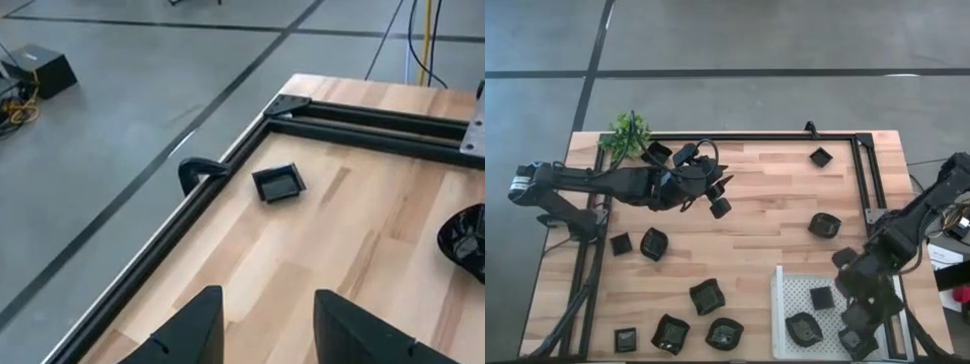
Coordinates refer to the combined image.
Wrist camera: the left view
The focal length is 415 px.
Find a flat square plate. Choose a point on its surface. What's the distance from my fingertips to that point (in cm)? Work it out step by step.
Where the fingertips would meet: at (272, 306), depth ≈ 11.0 cm
Flat square plate: at (278, 183), depth ≈ 56.9 cm
Forward = object depth − fingertip depth = 56.9 − 11.0 = 45.9 cm
Right of the fingertips ≈ 5.1 cm
Down from the fingertips ≈ -8.8 cm
Straight-line distance = √(forward² + right² + down²) = √(45.9² + 5.1² + (-8.8)²) = 47.0 cm
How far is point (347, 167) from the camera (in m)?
0.58
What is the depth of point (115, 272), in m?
1.72
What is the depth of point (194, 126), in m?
2.38
